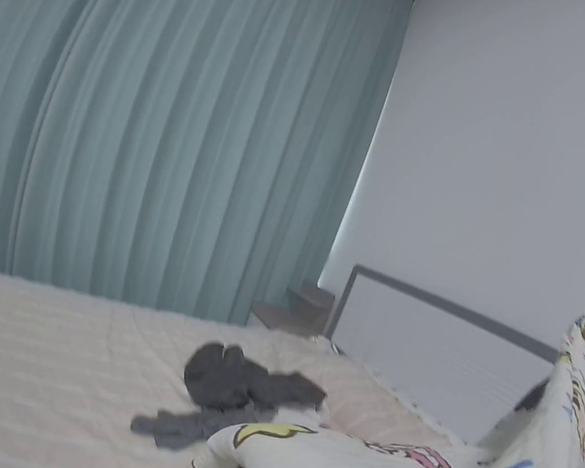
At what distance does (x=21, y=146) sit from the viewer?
1.024 metres

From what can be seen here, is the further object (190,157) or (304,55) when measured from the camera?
(304,55)

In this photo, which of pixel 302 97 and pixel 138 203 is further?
pixel 302 97

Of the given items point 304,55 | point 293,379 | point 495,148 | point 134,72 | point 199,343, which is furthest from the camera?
point 304,55

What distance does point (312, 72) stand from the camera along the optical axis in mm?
1639

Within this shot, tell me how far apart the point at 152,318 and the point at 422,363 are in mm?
1055

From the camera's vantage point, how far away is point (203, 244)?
57.78 inches

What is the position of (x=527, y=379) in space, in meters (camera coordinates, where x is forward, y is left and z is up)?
(0.647, -0.701, -0.372)

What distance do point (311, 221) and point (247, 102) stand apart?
0.746 meters

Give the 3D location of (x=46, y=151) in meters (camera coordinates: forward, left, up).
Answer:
(1.086, 1.092, 0.446)

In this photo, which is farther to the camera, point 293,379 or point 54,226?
point 54,226

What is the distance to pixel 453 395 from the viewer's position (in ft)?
2.651

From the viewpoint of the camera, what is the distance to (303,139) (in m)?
1.672

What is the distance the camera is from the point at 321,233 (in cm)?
181.8

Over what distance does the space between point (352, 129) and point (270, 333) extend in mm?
1301

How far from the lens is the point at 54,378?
468 mm

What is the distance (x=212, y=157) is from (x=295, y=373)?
1.141 metres

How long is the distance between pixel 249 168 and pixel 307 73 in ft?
2.115

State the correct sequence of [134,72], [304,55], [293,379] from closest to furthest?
1. [293,379]
2. [134,72]
3. [304,55]

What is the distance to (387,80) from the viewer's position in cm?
185.8

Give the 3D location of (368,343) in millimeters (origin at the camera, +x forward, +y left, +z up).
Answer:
(1245, -354, -487)

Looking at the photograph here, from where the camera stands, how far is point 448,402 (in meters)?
0.809

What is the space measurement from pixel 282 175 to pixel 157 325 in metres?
1.045
